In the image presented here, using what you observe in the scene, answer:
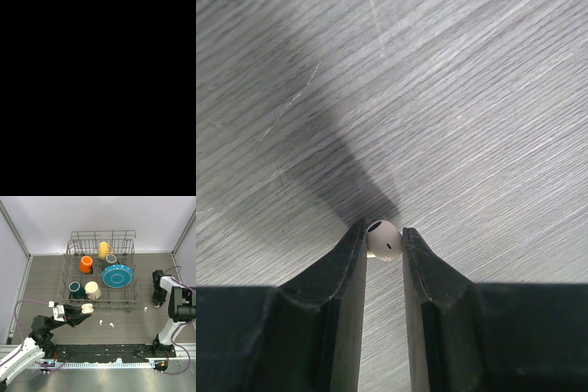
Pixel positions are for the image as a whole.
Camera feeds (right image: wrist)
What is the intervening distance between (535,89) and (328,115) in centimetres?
8.6

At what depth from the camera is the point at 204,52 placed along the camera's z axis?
0.292ft

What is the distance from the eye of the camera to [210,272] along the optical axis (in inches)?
5.46

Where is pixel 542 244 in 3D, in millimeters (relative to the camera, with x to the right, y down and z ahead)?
(99, 32, 211)

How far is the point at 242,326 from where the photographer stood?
1.22 inches

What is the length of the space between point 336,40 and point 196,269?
110 millimetres

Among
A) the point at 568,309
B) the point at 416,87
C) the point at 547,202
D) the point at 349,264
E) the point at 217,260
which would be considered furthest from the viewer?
the point at 547,202

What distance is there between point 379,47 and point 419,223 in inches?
3.43

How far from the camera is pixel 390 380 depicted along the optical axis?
272mm

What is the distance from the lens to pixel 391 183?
13.9cm

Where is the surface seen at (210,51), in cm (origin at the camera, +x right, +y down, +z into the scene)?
(-5.1, -4.1, 8.9)

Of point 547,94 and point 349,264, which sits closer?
point 349,264

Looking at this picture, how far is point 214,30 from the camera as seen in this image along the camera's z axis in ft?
0.284

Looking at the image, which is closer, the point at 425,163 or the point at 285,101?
the point at 285,101

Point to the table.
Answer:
(495,122)

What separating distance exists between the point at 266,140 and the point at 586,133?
0.488 ft

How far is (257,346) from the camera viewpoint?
0.030m

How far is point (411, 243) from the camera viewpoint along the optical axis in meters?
0.117
